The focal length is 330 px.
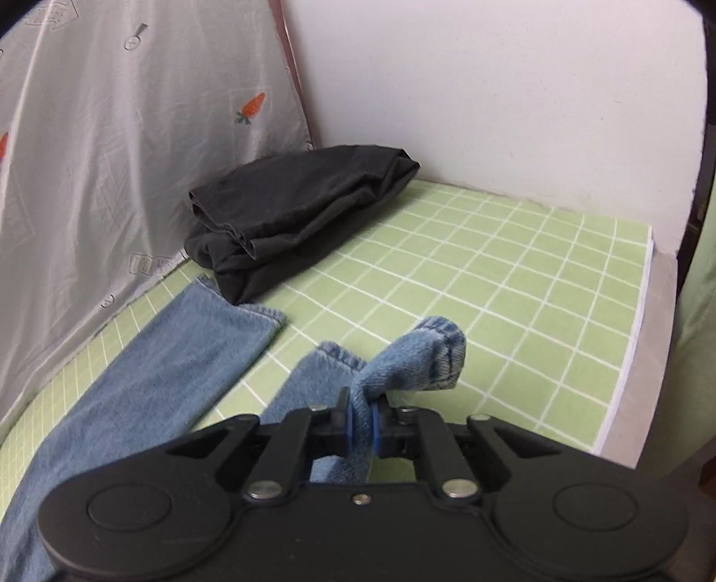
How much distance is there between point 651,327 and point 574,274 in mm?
99

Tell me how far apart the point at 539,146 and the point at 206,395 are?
0.462 m

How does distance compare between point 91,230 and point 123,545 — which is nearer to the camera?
point 123,545

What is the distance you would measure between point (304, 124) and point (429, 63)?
11.94 inches

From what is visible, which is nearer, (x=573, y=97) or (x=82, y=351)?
(x=573, y=97)

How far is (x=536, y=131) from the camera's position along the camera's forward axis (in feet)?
1.058

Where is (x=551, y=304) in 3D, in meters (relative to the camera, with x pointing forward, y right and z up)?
(0.273, 0.170, 0.007)

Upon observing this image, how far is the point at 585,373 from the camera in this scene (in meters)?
0.217

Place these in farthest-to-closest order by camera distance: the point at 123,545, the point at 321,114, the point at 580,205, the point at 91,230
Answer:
the point at 321,114 > the point at 91,230 > the point at 580,205 > the point at 123,545

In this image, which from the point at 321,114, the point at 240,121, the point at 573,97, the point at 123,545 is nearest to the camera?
the point at 123,545

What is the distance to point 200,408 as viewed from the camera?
0.276 metres

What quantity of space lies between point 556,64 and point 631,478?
39.1cm

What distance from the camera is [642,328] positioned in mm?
224

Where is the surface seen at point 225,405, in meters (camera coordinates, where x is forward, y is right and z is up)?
(0.282, -0.129, -0.086)

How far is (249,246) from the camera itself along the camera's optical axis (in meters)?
0.362

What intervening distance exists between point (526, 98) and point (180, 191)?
0.535 m

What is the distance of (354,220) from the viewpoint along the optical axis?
42.0 cm

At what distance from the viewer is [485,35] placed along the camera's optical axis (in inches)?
10.67

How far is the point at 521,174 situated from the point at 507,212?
0.195ft

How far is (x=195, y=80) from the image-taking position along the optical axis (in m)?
0.389

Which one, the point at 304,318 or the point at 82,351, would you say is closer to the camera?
the point at 304,318

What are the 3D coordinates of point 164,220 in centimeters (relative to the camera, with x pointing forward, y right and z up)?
(48.4, -34.3, 15.7)

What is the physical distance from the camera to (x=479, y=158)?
41.1 centimetres
